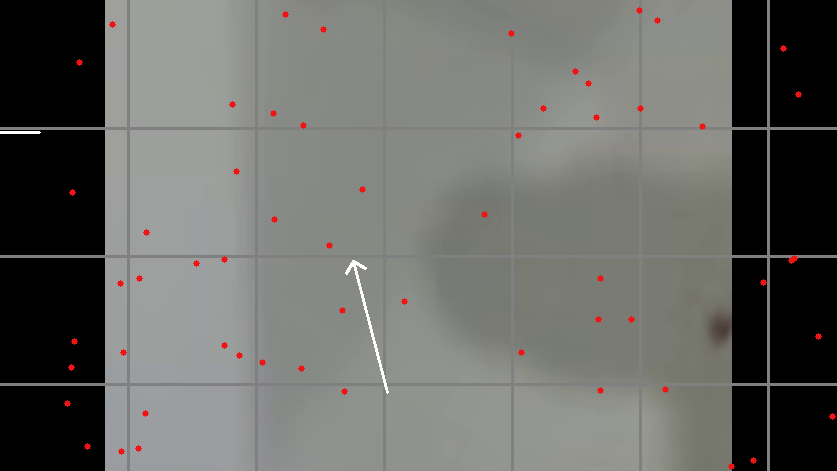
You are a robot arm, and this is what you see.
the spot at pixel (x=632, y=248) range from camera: 0.24 m
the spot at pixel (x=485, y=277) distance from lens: 0.24 m
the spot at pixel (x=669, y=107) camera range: 0.24 m
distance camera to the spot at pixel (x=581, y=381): 0.24 m
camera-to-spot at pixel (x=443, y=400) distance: 0.24 m
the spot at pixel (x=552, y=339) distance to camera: 0.24 m
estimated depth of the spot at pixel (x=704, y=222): 0.24 m
